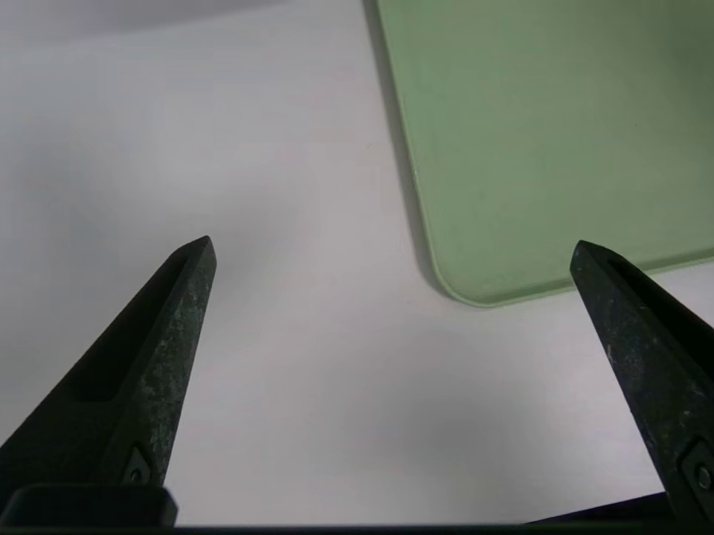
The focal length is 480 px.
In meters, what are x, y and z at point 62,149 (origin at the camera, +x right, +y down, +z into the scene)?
(-0.191, -0.076, 0.308)

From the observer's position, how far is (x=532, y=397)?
309 millimetres

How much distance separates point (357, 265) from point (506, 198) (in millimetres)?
106

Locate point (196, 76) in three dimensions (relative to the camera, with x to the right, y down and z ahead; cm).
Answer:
(-10.5, -12.5, 31.3)

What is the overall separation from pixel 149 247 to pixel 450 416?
22.1 cm

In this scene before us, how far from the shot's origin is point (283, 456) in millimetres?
302

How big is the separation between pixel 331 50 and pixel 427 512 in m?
0.306

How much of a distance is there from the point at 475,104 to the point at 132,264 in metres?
0.246

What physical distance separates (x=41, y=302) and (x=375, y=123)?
244mm

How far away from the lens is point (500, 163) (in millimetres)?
314

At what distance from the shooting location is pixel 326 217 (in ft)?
1.019

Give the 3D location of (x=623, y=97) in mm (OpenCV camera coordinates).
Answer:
(177, -113, 318)

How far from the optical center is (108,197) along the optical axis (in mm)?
307

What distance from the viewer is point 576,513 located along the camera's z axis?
0.306 m

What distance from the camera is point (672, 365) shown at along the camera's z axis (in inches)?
3.30

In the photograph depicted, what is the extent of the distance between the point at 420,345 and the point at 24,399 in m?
0.254

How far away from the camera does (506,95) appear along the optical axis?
316mm

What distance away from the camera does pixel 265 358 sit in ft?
1.000
